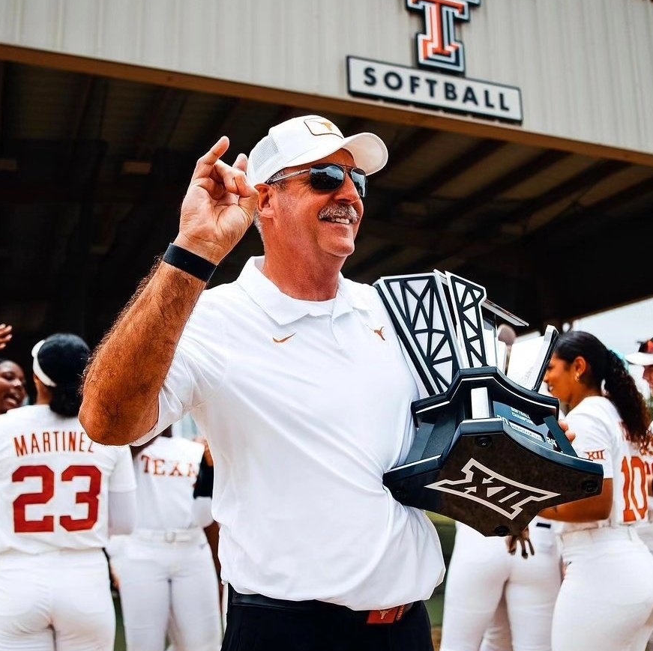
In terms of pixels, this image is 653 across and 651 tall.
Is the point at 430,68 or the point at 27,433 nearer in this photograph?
the point at 27,433

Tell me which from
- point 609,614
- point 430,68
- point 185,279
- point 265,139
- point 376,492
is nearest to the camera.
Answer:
point 185,279

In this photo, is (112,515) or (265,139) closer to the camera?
(265,139)

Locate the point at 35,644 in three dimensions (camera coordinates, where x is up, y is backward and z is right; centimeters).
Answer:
(-110, -259, -100)

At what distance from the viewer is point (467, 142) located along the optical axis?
267 inches

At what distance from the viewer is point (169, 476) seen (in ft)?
12.7

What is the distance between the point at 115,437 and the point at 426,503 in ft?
1.87

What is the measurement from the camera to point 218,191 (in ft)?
4.22

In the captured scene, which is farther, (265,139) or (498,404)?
(265,139)

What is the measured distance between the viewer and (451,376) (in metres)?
1.44

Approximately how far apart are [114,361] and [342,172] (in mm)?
635

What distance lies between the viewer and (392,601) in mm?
1366

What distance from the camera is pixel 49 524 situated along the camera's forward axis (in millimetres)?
2634

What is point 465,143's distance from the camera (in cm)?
678

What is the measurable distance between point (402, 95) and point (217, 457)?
11.5 feet

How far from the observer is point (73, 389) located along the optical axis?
8.69 feet

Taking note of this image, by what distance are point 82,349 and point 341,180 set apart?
63.4 inches

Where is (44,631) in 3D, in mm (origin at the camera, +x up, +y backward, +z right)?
(-1066, -2622, -981)

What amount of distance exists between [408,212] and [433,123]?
11.0 feet

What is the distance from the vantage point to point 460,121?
4.73 metres

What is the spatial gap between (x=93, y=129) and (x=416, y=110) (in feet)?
10.2

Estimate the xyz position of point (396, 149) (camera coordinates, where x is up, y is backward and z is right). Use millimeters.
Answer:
(1613, -6894, 637)

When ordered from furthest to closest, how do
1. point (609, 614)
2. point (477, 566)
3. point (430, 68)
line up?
point (430, 68) > point (477, 566) > point (609, 614)
